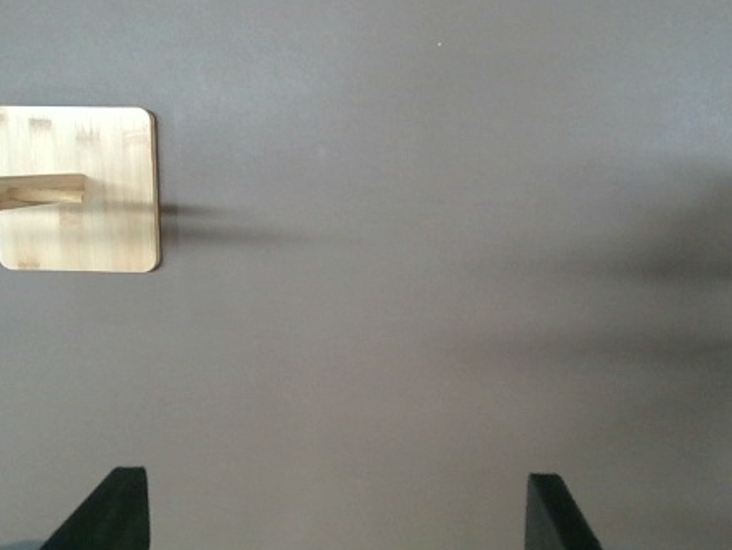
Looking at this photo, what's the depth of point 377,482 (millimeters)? 682 millimeters
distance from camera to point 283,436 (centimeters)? 67.6 centimeters
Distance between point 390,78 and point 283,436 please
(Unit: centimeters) 37.7 centimeters
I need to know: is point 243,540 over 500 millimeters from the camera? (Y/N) Y
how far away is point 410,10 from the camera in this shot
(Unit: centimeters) 59.5 centimeters
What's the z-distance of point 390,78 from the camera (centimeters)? 60.7 centimeters
